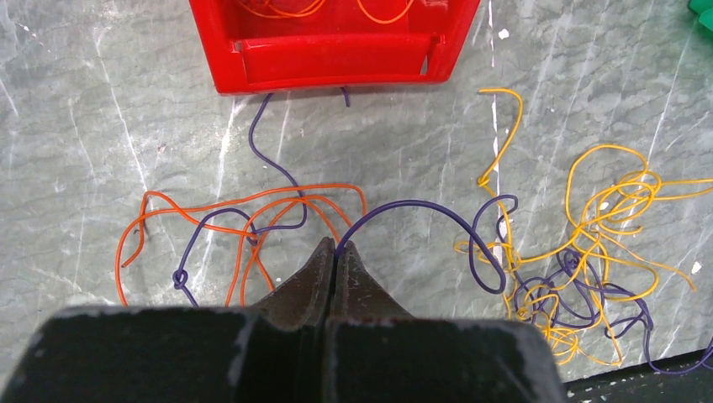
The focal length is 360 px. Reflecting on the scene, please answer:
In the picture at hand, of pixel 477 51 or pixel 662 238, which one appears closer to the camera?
pixel 477 51

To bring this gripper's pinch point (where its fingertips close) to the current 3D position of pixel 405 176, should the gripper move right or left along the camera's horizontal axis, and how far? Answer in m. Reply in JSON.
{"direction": "right", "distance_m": 0.037}

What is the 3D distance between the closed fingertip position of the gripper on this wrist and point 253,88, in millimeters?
88

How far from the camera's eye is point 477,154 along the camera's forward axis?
236mm

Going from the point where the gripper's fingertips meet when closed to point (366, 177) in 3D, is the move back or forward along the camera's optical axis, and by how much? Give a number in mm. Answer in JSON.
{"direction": "forward", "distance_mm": 74}

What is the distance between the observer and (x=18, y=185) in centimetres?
18.7

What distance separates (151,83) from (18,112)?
0.065 metres

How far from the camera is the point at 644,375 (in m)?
0.289

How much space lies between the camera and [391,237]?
231mm

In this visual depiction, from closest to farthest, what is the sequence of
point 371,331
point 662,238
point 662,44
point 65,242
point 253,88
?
point 371,331 → point 253,88 → point 65,242 → point 662,44 → point 662,238

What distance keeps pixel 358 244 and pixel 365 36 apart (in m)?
0.119

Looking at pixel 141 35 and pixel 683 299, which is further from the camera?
pixel 683 299

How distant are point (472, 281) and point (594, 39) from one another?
183mm

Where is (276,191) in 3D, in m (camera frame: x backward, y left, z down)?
(-0.205, 0.045, -0.007)

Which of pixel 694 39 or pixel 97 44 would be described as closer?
pixel 97 44

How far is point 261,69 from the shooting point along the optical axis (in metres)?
0.167

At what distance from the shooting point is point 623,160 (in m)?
0.259

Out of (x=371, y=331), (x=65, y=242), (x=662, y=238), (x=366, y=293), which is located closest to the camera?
(x=371, y=331)

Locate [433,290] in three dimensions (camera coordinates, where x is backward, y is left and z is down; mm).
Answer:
(-242, -52, 58)

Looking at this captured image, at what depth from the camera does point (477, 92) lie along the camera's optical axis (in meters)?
0.230

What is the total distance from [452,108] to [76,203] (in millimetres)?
223

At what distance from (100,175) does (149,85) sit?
0.055 m

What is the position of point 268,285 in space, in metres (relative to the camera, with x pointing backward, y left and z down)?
(-0.220, 0.053, 0.050)

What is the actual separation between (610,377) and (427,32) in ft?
0.973

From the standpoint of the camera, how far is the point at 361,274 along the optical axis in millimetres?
103

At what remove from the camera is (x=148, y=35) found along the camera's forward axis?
190 millimetres

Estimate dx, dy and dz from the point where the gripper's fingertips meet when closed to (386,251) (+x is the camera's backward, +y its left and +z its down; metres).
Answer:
(-0.083, -0.026, 0.013)
